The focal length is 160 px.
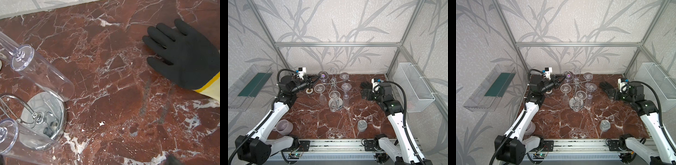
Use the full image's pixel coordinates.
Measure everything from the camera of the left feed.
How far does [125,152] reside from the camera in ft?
1.187

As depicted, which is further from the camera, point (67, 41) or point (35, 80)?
point (67, 41)

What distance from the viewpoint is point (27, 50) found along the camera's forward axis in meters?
0.231

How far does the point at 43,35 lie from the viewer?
21.64 inches

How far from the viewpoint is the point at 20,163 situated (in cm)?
39.6

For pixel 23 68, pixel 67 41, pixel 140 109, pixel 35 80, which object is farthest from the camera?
pixel 67 41

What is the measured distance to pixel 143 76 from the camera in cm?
41.5

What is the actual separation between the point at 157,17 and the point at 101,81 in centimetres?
23.3

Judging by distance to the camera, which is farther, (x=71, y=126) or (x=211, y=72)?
(x=71, y=126)

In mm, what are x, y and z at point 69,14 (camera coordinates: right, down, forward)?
(-152, -238, 557)

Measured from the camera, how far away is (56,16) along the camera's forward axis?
571mm

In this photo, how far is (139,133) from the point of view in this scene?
370mm

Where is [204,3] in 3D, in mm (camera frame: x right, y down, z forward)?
(240, -194, 452)

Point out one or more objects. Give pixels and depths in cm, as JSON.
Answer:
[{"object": "black glove", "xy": [184, 56], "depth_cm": 37.3}]

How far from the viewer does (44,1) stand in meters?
0.614

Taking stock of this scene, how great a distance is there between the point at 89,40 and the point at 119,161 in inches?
12.81

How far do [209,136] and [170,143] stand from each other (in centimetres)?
7.0

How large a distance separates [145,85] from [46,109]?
0.267 m
